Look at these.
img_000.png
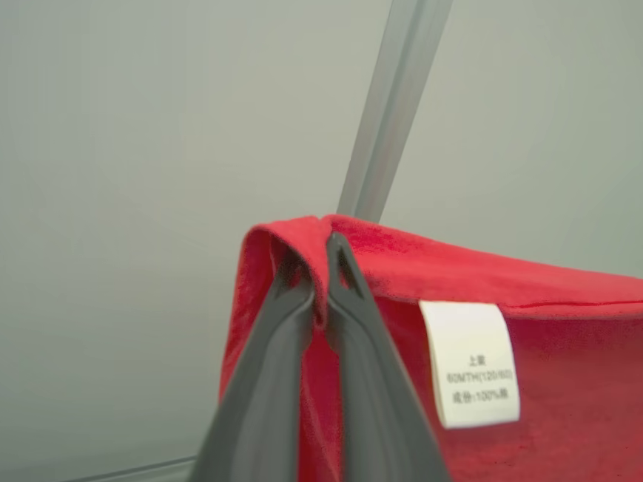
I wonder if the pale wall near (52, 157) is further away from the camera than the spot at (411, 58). no
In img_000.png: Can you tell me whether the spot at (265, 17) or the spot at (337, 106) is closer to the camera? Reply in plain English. The nearer one is the spot at (265, 17).
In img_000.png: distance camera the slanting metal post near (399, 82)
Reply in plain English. 41.9 cm from the camera.
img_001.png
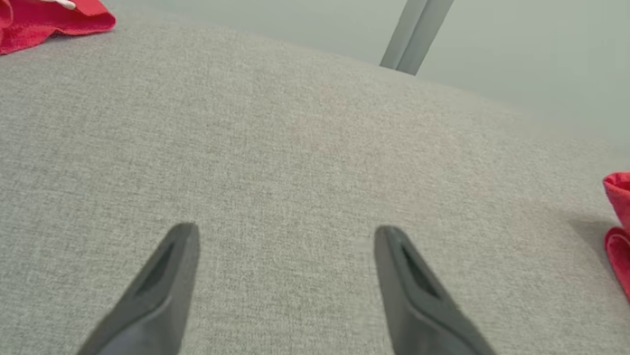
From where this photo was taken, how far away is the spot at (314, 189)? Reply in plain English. Approximately 24.8 cm.
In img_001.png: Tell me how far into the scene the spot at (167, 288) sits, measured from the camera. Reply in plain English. Depth: 7.9 cm.
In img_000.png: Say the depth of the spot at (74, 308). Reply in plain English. Its depth is about 41.1 cm.
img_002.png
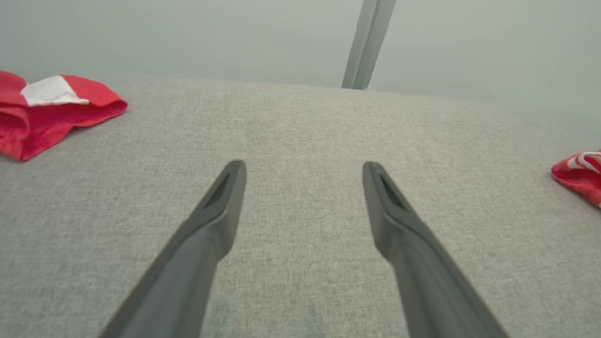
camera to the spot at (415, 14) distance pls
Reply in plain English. I'd say 63.3 cm.
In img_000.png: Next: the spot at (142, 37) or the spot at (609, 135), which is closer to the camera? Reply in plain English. The spot at (142, 37) is closer.
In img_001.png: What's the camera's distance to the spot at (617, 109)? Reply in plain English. Its depth is about 88.0 cm.
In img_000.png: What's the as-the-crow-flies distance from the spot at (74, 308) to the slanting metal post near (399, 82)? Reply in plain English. I get 46.8 cm.
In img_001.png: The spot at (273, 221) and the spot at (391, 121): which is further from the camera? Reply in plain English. The spot at (391, 121) is more distant.
